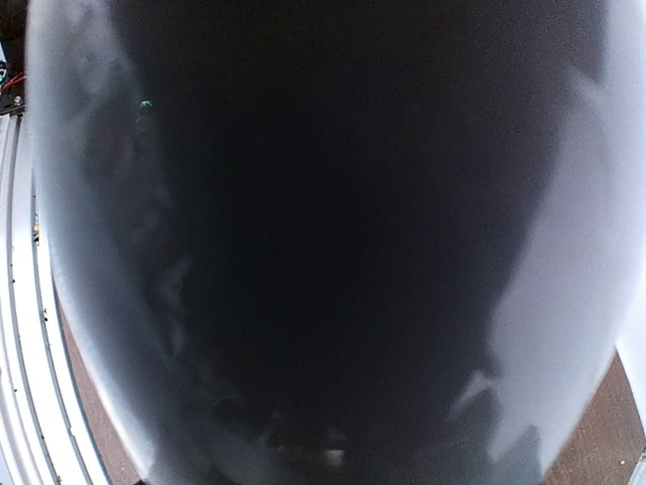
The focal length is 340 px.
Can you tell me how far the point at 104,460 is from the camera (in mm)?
186

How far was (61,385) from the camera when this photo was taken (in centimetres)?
19.8

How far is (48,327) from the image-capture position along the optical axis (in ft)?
0.70

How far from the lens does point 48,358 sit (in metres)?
0.20

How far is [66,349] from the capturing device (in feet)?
0.70

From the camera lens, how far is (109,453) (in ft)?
0.62

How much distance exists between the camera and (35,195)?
253mm

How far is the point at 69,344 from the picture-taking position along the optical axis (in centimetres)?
21.6
